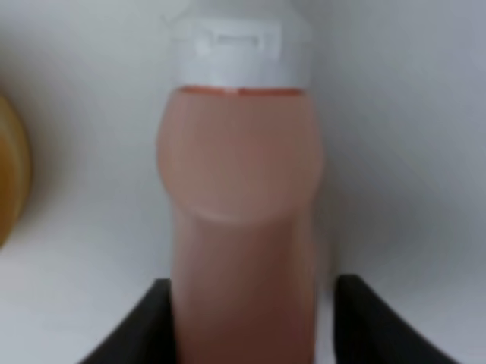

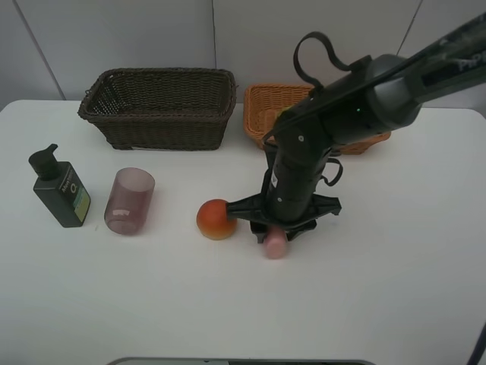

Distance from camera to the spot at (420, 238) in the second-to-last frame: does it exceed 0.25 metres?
Nope.
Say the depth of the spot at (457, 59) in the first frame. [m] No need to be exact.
0.11 metres from the camera.
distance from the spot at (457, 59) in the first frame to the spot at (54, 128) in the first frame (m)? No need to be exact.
Estimated: 0.10 metres.
